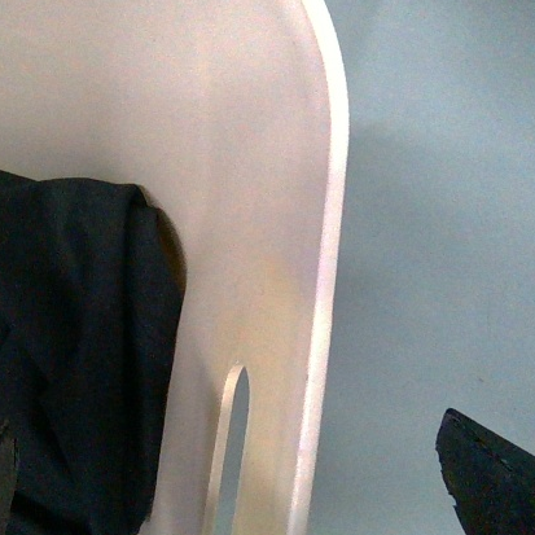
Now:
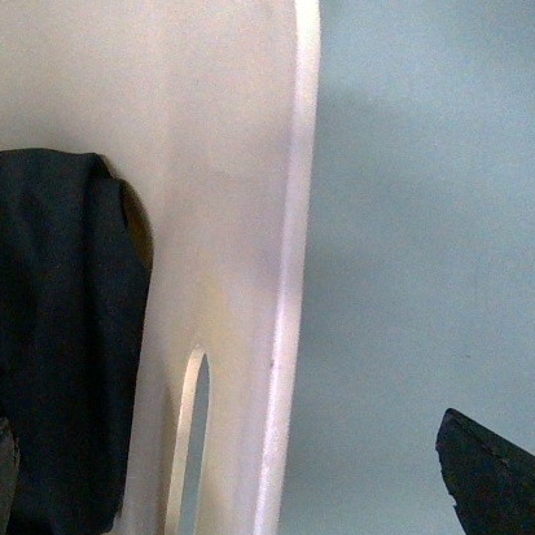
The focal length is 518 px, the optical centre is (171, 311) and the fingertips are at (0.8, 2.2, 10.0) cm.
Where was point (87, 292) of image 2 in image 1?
[126, 310]
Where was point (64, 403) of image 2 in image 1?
[102, 412]
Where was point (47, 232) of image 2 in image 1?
[90, 255]
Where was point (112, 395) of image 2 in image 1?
[145, 406]
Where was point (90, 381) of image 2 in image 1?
[125, 392]
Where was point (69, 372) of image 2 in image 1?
[108, 383]
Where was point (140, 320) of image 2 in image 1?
[172, 337]
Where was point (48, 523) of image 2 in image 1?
[86, 522]
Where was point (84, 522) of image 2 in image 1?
[117, 523]
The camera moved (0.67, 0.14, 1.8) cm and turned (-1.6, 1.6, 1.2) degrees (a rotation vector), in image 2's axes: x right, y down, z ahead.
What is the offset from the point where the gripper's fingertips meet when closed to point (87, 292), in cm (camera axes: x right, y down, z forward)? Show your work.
In image 1: (126, 310)
Lens distortion: small
Corrected for the turn = (126, 310) rotated by (1.6, -1.6, -1.2) degrees = (111, 297)
Disparity in x = 111 - 87 = 24 px
Pixels from centre = 111 - 171 = -60 px
Depth = (focal length * move right - pixels from centre * move ahead) / disparity = (518 * 0.67 - (-60) * 1.8) / 24 = (347.06 - (-108)) / 24 = 455.06 / 24 = 19.0 cm
Right of the camera = (x - centre x) * depth / focal length = (87 - 171) * 19.0 / 518 = -3.1 cm
Down from the camera = (y - centre y) * depth / focal length = (292 - 311) * 19.0 / 518 = -0.7 cm
Offset = (right, down, depth) - fingertips = (-3.1, -0.7, 19.0) - (0.8, 2.2, 10.0) = (-3.9, -2.9, 9.0) cm
Between the fingers? no
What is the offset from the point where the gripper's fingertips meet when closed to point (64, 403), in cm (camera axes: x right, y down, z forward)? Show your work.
In image 1: (102, 412)
Lens distortion: small
Corrected for the turn = (102, 412) rotated by (1.6, -1.6, -1.2) degrees = (90, 399)
Disparity in x = 90 - 64 = 26 px
Pixels from centre = 90 - 171 = -81 px
Depth = (focal length * move right - pixels from centre * move ahead) / disparity = (518 * 0.67 - (-81) * 1.8) / 26 = (347.06 - (-145.8)) / 26 = 492.86 / 26 = 19.0 cm
Right of the camera = (x - centre x) * depth / focal length = (64 - 171) * 19.0 / 518 = -3.9 cm
Down from the camera = (y - centre y) * depth / focal length = (403 - 311) * 19.0 / 518 = 3.4 cm
Offset = (right, down, depth) - fingertips = (-3.9, 3.4, 19.0) - (0.8, 2.2, 10.0) = (-4.7, 1.2, 9.0) cm
Between the fingers? no
